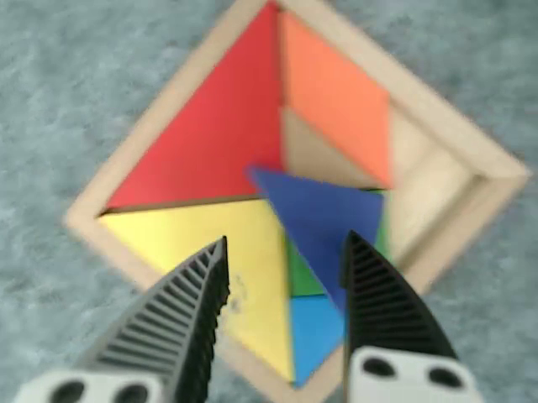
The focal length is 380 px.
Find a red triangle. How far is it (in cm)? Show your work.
Position in the image: (224, 130)
Edges: (187, 102), (267, 167)
Span in the image = √((267 − 187)² + (167 − 102)²) = 103 px
True span ≈ 3.8 cm
Depth = focal length × true span ÷ span in the image = 380 × 3.8 ÷ 103 = 14.0 cm
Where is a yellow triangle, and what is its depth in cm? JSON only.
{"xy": [165, 235], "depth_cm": 14.1}
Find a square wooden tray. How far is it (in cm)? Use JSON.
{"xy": [456, 178], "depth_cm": 13.7}
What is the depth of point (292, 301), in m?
0.138
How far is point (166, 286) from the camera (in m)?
0.100
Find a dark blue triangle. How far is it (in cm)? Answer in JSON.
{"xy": [316, 211], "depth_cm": 13.2}
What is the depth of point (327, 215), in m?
0.133
